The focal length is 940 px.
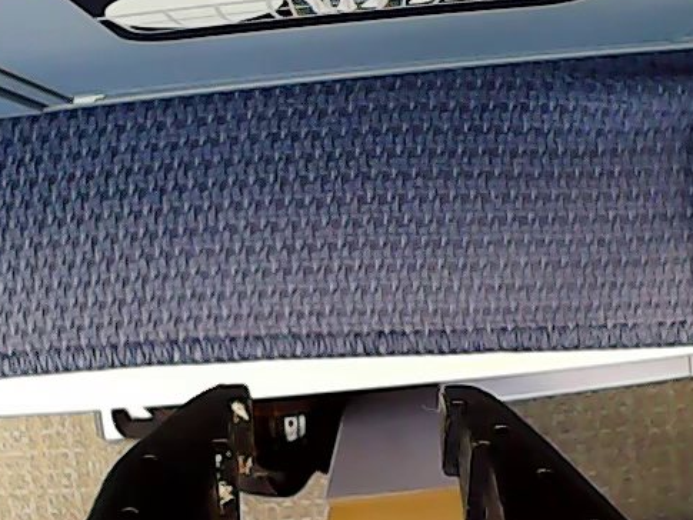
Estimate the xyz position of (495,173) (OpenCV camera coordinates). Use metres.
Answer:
(0.042, -0.024, 0.263)

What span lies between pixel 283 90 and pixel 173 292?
6.4 centimetres

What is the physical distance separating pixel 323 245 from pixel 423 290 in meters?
0.031

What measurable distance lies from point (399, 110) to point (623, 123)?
0.212ft

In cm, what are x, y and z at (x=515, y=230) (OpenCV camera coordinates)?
(4.8, -0.8, 26.5)

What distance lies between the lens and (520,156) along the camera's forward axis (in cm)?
26.2

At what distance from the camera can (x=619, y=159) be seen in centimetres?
26.4

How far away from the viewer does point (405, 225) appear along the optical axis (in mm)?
263

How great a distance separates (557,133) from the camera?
26.2cm

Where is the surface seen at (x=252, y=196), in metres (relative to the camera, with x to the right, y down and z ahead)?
(-0.026, -0.018, 0.259)

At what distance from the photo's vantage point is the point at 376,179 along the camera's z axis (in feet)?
0.855

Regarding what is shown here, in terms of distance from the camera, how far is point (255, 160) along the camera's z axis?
0.846 feet

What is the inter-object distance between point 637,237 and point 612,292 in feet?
0.057

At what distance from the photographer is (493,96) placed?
0.260 meters

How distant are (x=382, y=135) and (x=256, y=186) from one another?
0.123 feet

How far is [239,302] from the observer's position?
10.38 inches

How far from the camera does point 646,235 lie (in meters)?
0.267

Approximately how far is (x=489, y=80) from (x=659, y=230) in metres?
0.066
